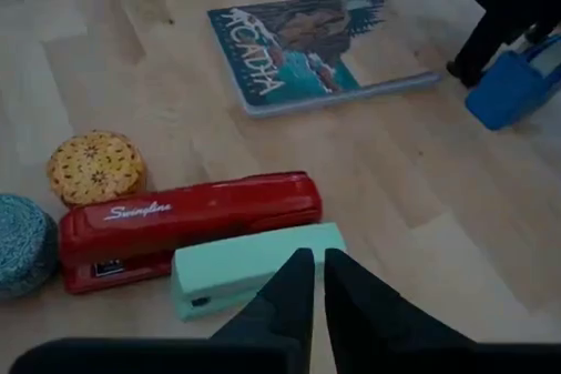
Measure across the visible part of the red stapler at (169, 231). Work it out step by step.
Actual size ~ 16.8 cm
Endpoints: (60, 254), (321, 199)
Size in pixels = sqrt((321 - 60)**2 + (254 - 199)**2) = 267 px
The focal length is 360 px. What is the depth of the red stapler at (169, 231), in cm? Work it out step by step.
Depth = focal length * actual size / size in pixels = 360 * 16.8 / 267 = 22.7 cm
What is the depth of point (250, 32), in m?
0.383
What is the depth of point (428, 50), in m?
0.418
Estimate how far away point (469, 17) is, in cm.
46.3
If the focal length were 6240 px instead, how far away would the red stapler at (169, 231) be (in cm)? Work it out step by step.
Depth = focal length * actual size / size in pixels = 6240 * 16.8 / 267 = 392.6 cm
